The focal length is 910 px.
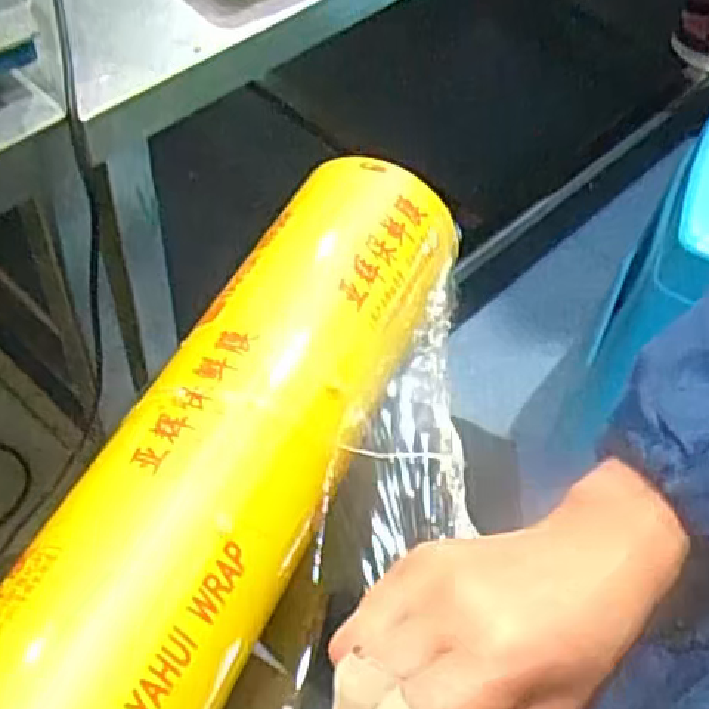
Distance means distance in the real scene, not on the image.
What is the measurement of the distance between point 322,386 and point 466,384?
0.897 meters

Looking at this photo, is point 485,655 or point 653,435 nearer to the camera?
point 485,655

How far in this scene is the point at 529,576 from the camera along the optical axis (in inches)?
12.95

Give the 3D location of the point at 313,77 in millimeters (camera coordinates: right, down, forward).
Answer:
(-34, -228, 743)

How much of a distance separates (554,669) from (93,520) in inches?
7.69

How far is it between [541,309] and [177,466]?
110.2cm

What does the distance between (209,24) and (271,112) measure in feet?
0.309

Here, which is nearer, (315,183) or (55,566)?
(55,566)

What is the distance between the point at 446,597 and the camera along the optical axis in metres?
0.324

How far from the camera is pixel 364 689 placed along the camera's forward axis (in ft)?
1.027

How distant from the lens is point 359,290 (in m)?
0.475

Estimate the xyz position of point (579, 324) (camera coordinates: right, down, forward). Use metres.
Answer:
(0.342, -0.046, 1.384)

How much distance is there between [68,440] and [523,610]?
0.902 meters

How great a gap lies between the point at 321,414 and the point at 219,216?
411 millimetres

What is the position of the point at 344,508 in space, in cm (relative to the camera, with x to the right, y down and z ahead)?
(-0.5, 7.7, 45.0)

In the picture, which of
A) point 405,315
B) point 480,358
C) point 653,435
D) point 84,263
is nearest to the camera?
point 653,435

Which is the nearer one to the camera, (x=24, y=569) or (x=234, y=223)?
(x=24, y=569)

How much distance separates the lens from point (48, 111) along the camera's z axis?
0.598m

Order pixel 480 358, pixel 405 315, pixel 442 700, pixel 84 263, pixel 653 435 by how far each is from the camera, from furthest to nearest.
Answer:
pixel 480 358, pixel 84 263, pixel 405 315, pixel 653 435, pixel 442 700

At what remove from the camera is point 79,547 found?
0.375 meters

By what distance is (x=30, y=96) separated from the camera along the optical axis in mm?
601

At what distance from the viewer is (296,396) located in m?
0.423

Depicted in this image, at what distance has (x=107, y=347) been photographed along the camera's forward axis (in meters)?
0.773
